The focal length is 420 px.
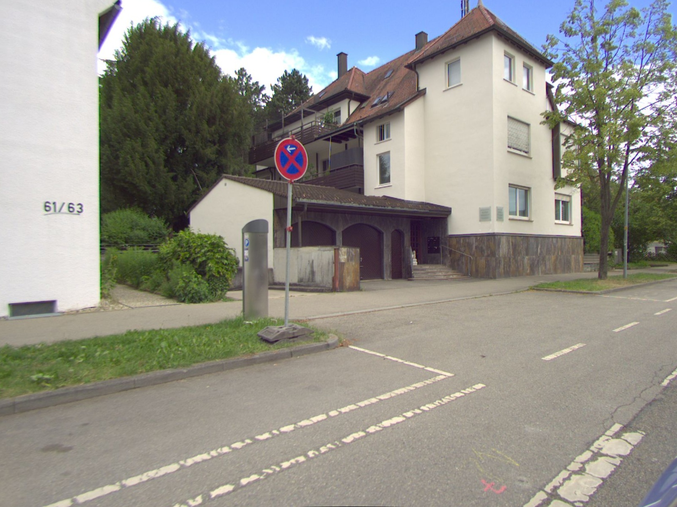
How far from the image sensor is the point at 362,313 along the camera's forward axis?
9658 mm

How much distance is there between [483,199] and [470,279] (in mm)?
3723

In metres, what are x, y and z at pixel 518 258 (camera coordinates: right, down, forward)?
(8.41, 0.23, 19.34)

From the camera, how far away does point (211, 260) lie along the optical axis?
10.8 meters

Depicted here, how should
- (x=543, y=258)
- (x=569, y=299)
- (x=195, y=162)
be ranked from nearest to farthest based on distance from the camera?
(x=569, y=299) → (x=543, y=258) → (x=195, y=162)

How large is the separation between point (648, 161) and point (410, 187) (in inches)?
390

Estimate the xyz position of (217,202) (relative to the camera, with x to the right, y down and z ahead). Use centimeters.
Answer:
(-563, -231, 1974)

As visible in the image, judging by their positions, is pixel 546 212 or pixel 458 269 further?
pixel 546 212

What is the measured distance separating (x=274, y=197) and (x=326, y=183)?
9.07 m

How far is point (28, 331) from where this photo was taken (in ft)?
22.9

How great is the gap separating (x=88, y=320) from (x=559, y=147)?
22566 mm

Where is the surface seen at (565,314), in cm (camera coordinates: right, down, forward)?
(528, 135, 957)

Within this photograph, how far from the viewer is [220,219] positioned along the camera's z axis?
64.0 ft

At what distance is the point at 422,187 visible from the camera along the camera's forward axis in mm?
21355

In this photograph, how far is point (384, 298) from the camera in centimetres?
1174

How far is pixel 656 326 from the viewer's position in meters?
7.93

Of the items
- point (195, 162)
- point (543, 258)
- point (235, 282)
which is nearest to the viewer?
point (235, 282)

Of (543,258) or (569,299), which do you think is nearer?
(569,299)

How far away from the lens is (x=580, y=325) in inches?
316

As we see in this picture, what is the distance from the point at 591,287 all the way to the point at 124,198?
995 inches

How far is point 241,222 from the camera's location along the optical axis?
59.2ft

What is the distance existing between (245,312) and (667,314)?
9.43 m

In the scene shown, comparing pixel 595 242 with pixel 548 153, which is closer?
pixel 548 153
